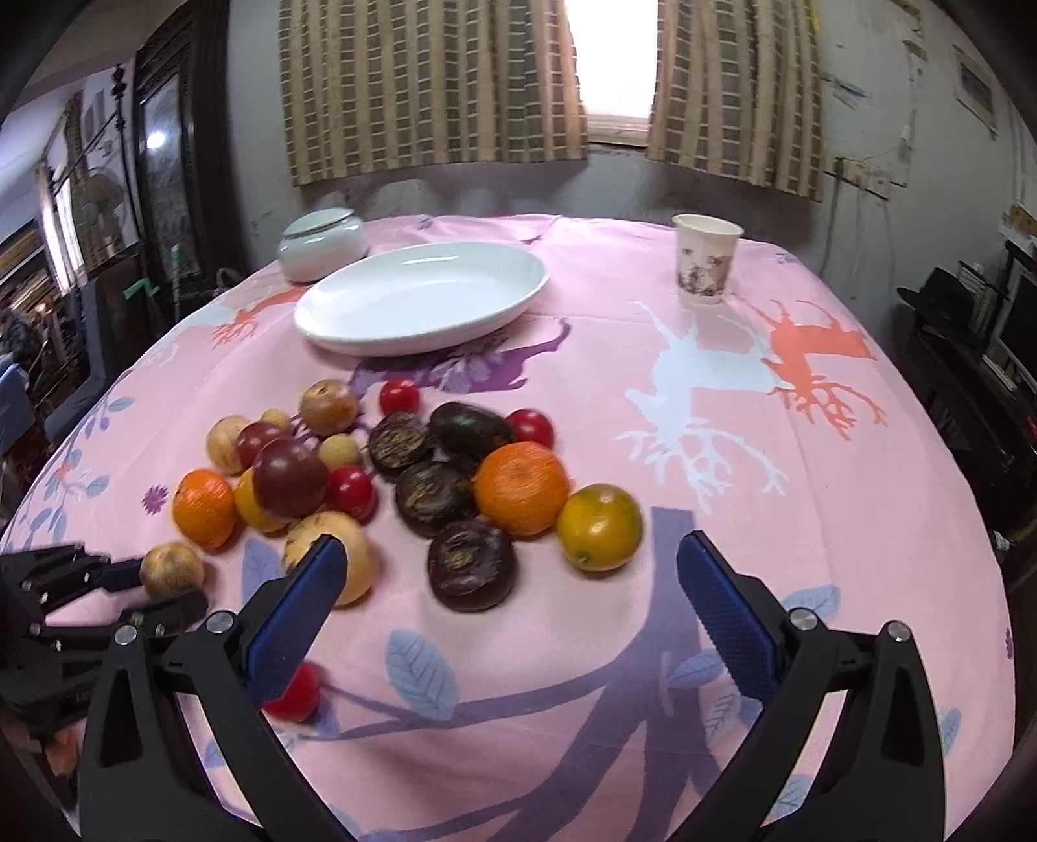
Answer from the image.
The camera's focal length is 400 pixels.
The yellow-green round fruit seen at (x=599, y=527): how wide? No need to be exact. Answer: Roughly 36mm.
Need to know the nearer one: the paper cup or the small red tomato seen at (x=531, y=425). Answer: The small red tomato.
